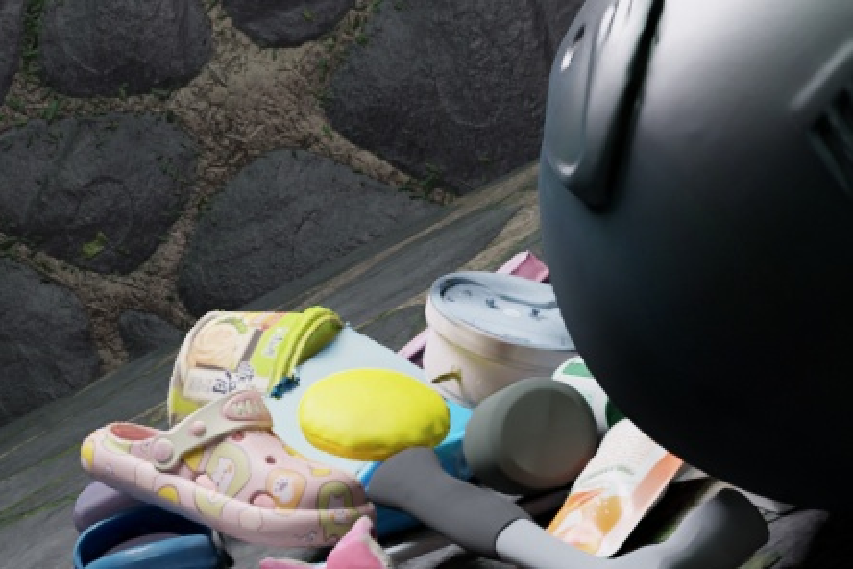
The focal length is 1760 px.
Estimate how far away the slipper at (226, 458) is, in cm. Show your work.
Opposite edges: (102, 427), (350, 528)
Actual span across the view ≈ 15.9 cm
Span in pixels = √((350 - 102)² + (528 - 427)²) = 268 px
Depth = focal length · actual span / span in pixels = 1760 · 15.9 / 268 = 104.4 cm
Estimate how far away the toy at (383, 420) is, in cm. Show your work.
Opposite edges: (296, 417), (451, 417)
Actual span across the view ≈ 9.3 cm
Span in pixels = 451 - 296 = 155 px
Depth = focal length · actual span / span in pixels = 1760 · 9.3 / 155 = 105.6 cm
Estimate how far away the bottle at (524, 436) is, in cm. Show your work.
Opposite edges: (464, 434), (602, 434)
Actual span across the view ≈ 7.5 cm
Span in pixels = 602 - 464 = 138 px
Depth = focal length · actual span / span in pixels = 1760 · 7.5 / 138 = 95.7 cm
